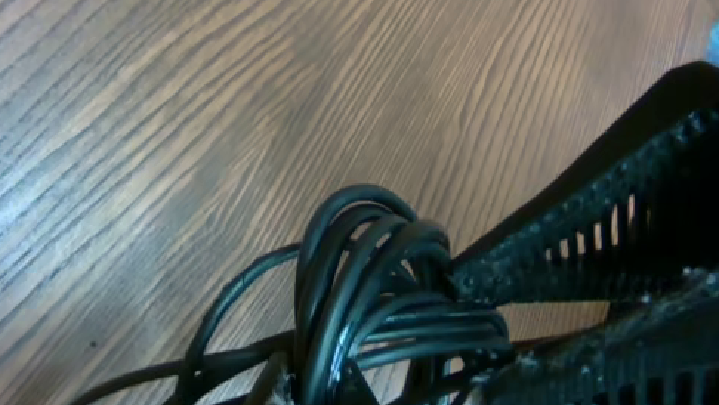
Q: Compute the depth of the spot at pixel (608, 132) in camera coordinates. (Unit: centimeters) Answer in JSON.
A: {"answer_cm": 12.8}
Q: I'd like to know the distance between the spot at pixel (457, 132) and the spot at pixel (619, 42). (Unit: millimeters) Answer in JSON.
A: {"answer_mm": 276}
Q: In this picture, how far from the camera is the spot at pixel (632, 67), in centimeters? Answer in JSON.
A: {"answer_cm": 50.6}
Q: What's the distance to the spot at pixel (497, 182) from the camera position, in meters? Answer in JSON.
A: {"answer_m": 0.350}
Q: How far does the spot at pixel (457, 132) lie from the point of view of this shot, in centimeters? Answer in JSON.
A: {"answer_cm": 33.6}
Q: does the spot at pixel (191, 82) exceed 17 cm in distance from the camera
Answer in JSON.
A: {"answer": true}
